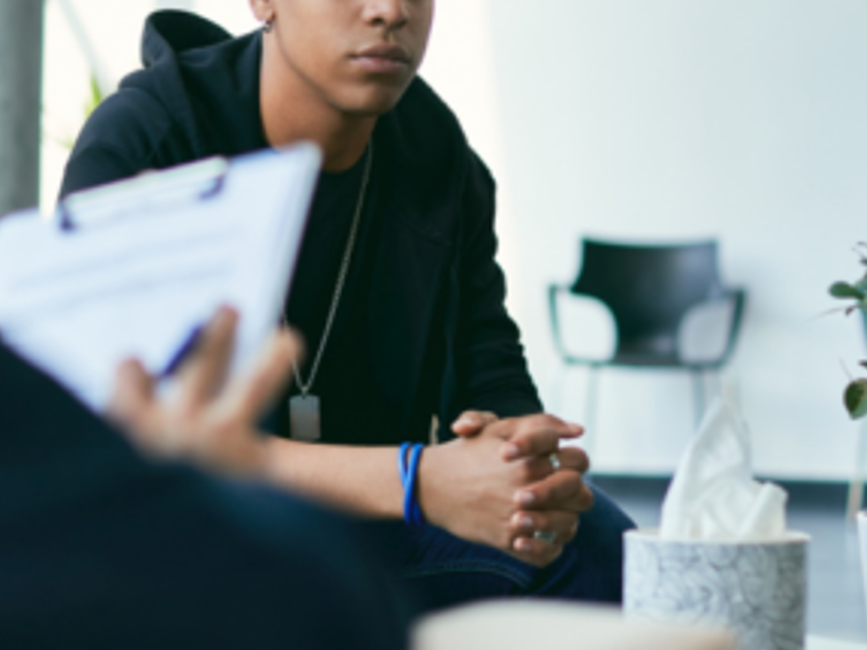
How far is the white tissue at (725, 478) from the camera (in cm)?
170.2
